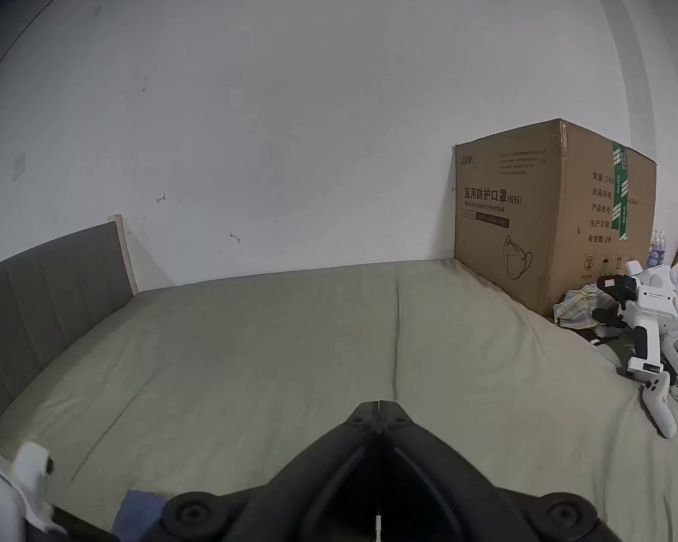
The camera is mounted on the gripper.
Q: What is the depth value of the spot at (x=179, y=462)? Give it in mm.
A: Roughly 261 millimetres.
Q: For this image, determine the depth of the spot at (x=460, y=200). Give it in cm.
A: I'd estimate 99.8 centimetres.
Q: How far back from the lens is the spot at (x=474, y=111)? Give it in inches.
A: Estimated at 36.0 inches.
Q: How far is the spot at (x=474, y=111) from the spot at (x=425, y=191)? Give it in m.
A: 0.428 metres or so.
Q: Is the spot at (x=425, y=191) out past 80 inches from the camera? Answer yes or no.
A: no
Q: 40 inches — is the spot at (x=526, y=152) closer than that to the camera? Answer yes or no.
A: yes
